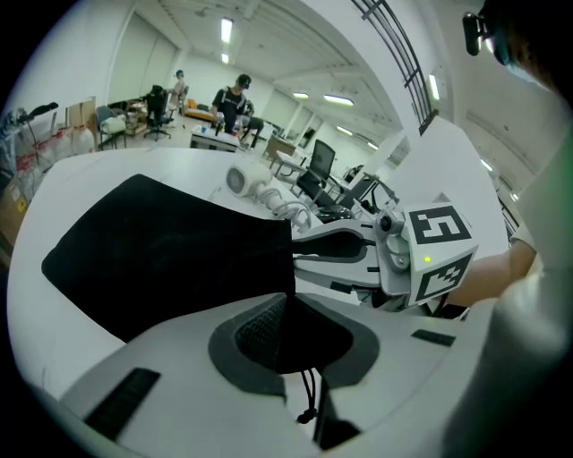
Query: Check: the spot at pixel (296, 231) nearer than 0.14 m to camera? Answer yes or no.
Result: No.
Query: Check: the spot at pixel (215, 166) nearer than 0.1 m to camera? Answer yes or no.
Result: No.
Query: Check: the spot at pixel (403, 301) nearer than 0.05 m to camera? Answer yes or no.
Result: No.
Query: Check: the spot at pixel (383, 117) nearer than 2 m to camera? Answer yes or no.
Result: No.
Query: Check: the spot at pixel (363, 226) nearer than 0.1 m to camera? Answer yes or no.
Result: No.
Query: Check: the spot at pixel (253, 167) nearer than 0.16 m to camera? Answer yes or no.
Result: No.
